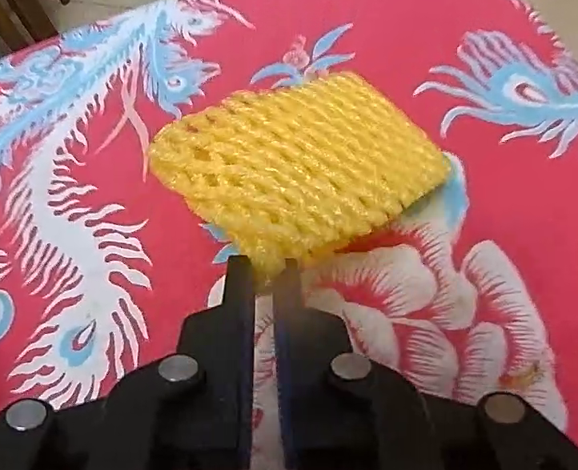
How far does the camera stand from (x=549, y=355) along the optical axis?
13.6 centimetres

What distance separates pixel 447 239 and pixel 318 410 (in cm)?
10.4

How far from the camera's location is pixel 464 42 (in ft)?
0.675

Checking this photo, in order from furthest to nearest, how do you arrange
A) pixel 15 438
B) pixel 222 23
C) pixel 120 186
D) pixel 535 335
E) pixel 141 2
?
pixel 141 2, pixel 222 23, pixel 120 186, pixel 535 335, pixel 15 438

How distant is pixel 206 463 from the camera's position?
0.071 metres

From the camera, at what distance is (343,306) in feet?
0.521

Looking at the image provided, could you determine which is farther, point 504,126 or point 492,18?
point 492,18

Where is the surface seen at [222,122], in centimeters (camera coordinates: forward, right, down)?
(14.9, -2.0, -3.5)

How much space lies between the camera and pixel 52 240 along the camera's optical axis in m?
0.195

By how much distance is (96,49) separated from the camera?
0.259 m

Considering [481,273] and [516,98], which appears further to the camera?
[516,98]

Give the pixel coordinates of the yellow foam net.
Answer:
(298,167)

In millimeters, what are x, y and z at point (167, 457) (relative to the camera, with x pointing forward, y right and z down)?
(70, -18, 35)

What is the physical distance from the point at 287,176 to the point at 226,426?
84mm

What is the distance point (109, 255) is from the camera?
0.185 m

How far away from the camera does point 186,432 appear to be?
7.2 centimetres

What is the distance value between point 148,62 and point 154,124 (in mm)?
48

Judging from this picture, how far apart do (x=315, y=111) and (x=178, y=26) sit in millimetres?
143
